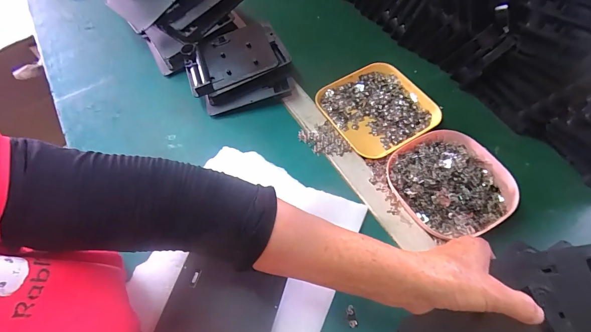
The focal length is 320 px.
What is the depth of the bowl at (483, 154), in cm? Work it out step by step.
Opposite edges: (420, 135), (487, 232)
Actual size ~ 14.7 cm
Size in pixels = sqrt((487 - 420)**2 + (232 - 135)**2) = 118 px
Depth = focal length * actual size / size in pixels = 320 * 14.7 / 118 = 39.9 cm
